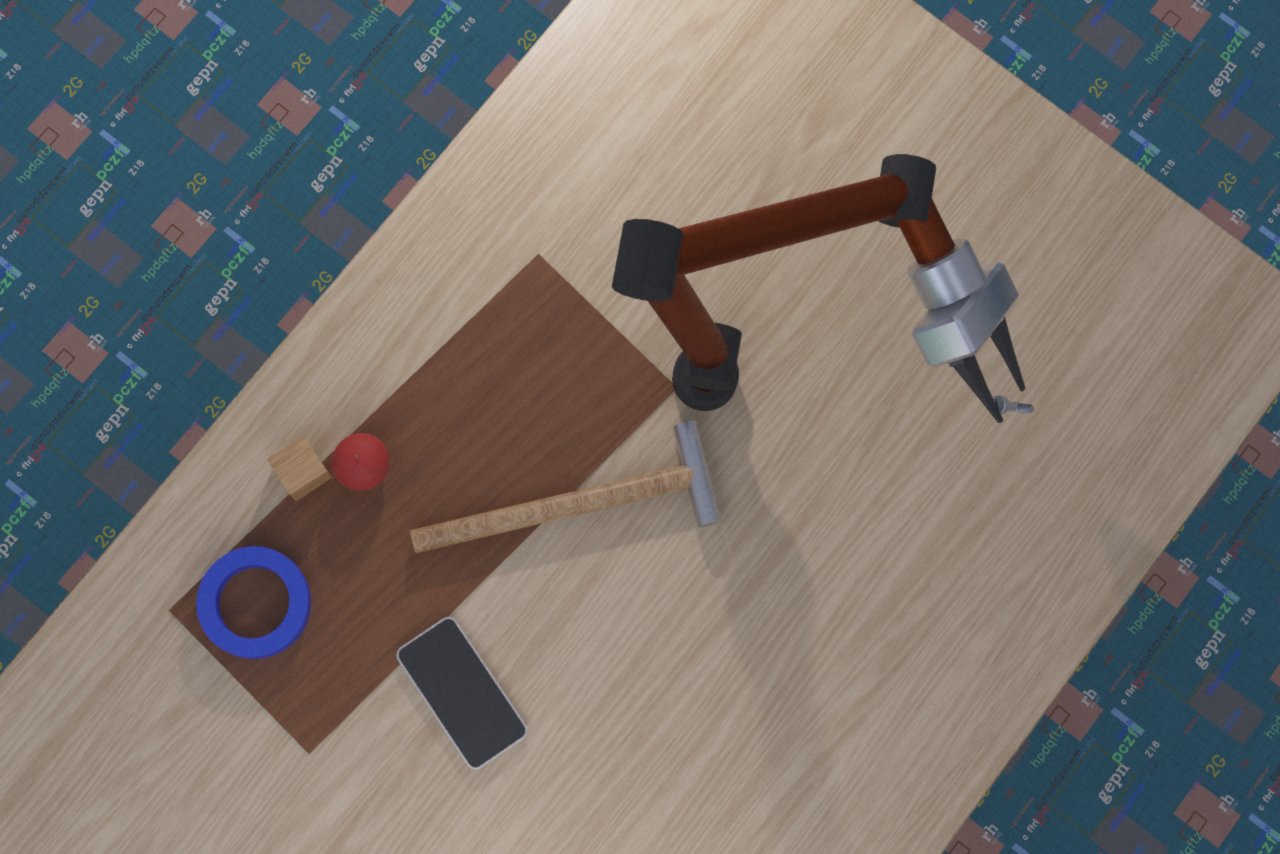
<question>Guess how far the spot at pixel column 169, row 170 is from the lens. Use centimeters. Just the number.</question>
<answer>284</answer>
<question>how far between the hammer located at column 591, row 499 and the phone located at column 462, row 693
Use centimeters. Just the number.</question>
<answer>24</answer>
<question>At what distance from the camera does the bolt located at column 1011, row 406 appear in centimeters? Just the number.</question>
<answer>198</answer>
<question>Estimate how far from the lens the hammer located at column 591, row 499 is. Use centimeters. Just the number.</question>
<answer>207</answer>
